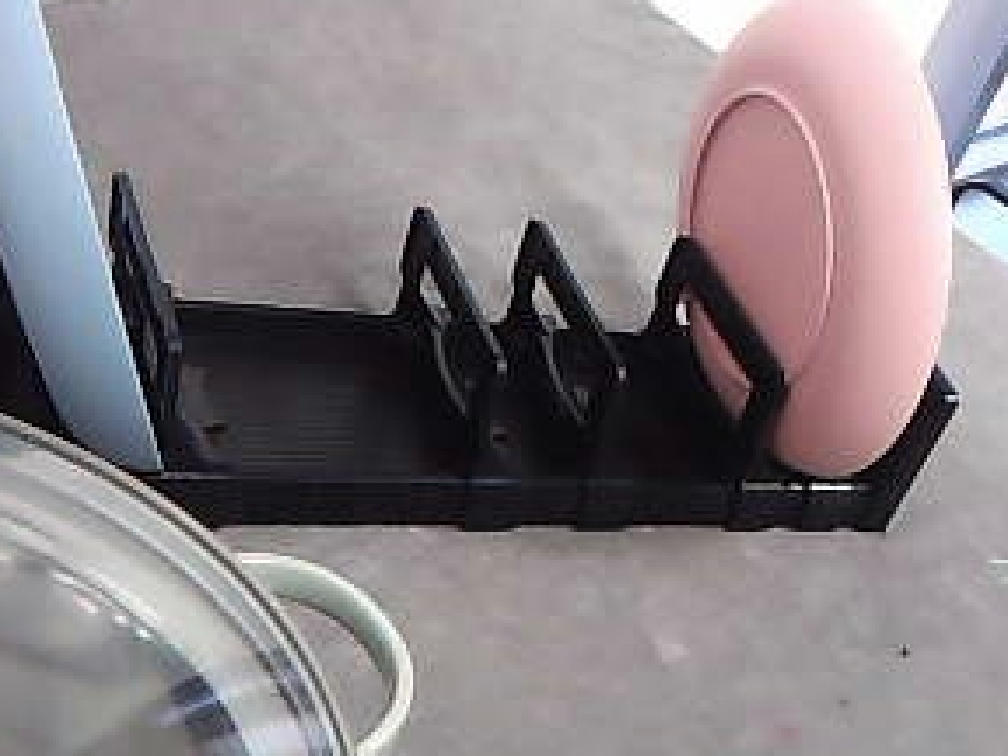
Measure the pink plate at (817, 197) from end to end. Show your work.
Real span ≈ 17.3 cm
Endpoints: (749, 24), (911, 415)
Span in the image = sqrt((911 - 749)^2 + (415 - 24)^2) = 423 px
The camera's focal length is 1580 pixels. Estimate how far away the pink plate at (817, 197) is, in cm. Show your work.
Depth = focal length * real span / span in the image = 1580 * 17.3 / 423 = 64.6 cm
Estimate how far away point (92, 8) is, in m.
0.838
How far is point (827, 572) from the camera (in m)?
0.706
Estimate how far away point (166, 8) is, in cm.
86.6
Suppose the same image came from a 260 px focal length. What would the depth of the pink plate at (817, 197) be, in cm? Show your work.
Depth = focal length * real span / span in the image = 260 * 17.3 / 423 = 10.6 cm
